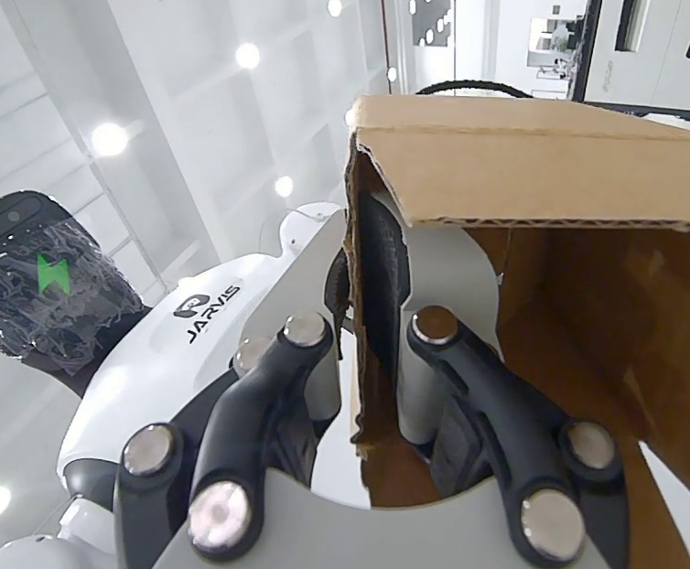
**Question:** how far between the surface at (354, 4) and the surface at (324, 170)
**Answer:** 2.61 m

**Question:** I'd like the distance from the camera to the surface at (216, 98).
**Answer:** 4.48 m

**Question:** Report the depth value at the surface at (156, 241).
**Answer:** 4.41 m

**Question:** Which of the surface at (324, 170) or the surface at (139, 177) is the shorter distance from the camera?
**Answer:** the surface at (139, 177)

**Question:** Tell me the distance from the camera to the surface at (354, 4).
**Answer:** 6.09 m

**Question:** What depth does the camera see the surface at (111, 108) at?
**Answer:** 3.89 m

**Question:** please estimate depth for the surface at (606, 496)
**Answer:** 0.07 m

